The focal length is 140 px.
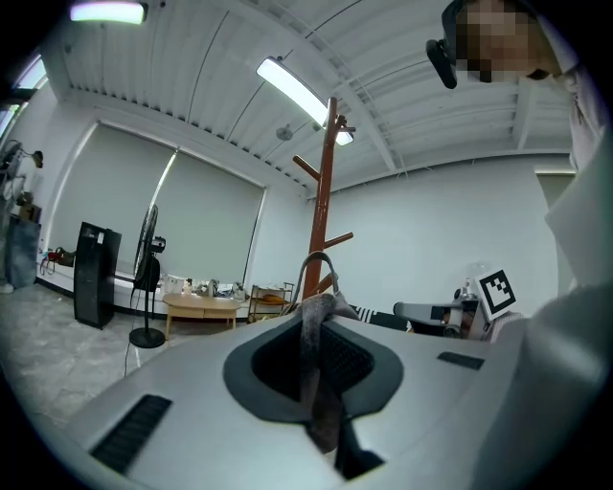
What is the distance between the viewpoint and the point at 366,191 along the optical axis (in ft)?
7.441

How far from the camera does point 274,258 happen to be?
2.632 metres

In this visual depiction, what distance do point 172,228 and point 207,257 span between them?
683 mm

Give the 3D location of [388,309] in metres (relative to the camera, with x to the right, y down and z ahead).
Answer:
(1.052, 0.840, 1.637)

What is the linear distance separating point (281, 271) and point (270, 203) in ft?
4.266

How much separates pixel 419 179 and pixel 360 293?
73.72 inches

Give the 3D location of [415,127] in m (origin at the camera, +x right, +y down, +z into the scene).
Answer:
(1.301, -1.413, 1.206)

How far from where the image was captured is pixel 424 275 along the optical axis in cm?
144.3

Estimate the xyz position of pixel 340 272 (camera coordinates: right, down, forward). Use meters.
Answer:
(0.541, 0.444, 2.277)

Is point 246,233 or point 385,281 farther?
point 246,233

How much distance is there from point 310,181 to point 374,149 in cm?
140.9

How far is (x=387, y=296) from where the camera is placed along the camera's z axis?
1697 mm

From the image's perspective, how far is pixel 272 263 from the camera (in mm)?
2598

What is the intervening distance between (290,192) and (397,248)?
7.311 feet

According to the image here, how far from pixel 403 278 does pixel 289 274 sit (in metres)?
1.992

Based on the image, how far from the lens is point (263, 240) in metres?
2.503

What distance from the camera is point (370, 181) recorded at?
7.401 ft

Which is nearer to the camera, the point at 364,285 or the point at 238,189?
the point at 364,285

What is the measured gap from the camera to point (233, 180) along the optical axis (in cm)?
225.1

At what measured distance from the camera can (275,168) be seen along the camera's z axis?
256.5 centimetres

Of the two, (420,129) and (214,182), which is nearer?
(420,129)

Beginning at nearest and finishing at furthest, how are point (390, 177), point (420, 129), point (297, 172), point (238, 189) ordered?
point (420, 129) → point (390, 177) → point (238, 189) → point (297, 172)

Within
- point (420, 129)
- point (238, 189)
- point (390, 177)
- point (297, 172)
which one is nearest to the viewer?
point (420, 129)
